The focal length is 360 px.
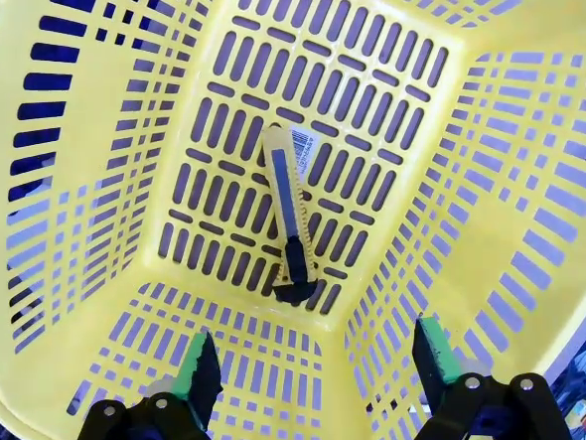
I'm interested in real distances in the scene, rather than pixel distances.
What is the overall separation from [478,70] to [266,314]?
0.268 metres

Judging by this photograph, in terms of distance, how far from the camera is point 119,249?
25.6cm

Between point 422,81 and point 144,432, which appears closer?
point 144,432

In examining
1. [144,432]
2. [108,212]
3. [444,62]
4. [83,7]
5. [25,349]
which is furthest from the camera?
[444,62]

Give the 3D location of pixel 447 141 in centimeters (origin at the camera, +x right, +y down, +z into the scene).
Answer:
(11.4, -5.9, 24.5)

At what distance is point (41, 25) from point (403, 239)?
265mm

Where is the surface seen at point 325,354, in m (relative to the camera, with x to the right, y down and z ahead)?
(0.028, 0.117, 0.297)

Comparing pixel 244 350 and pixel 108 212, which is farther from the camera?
pixel 244 350

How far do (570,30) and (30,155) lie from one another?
10.74 inches

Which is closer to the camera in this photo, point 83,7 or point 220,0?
point 83,7

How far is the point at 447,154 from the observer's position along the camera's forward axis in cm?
24.1

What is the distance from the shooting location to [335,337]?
1.029 ft

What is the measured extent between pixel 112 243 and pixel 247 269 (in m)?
0.117

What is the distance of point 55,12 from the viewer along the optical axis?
0.100 meters

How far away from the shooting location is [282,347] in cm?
28.7

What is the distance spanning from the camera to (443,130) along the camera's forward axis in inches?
10.03

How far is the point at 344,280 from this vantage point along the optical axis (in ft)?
1.010

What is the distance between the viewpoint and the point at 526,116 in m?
0.169

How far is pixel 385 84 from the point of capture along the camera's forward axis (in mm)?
252

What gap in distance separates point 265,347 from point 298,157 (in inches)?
6.09

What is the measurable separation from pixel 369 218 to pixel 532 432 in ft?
0.747

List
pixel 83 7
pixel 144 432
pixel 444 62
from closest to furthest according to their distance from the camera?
1. pixel 144 432
2. pixel 83 7
3. pixel 444 62

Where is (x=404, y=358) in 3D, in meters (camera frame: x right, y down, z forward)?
(0.073, 0.089, 0.213)
